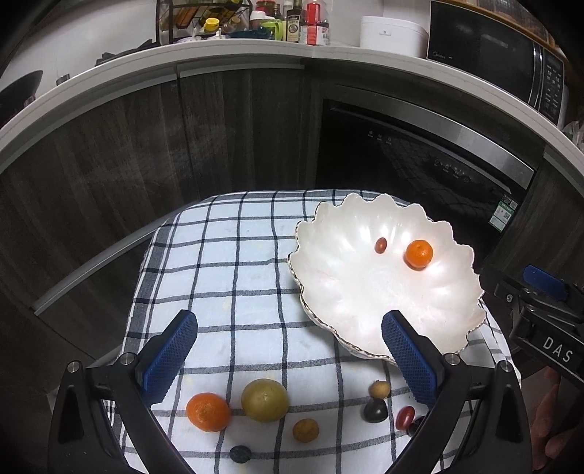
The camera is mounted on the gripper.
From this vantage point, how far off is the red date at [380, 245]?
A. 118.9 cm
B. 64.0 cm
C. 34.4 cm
C
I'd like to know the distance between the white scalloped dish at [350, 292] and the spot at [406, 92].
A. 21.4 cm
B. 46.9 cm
B
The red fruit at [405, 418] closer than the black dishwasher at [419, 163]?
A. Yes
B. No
A
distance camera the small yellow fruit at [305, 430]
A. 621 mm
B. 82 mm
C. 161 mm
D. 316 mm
C
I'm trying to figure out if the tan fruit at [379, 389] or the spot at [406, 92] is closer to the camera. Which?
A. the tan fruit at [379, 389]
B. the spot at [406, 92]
A
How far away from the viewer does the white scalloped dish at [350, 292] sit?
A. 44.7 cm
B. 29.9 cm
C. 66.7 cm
B
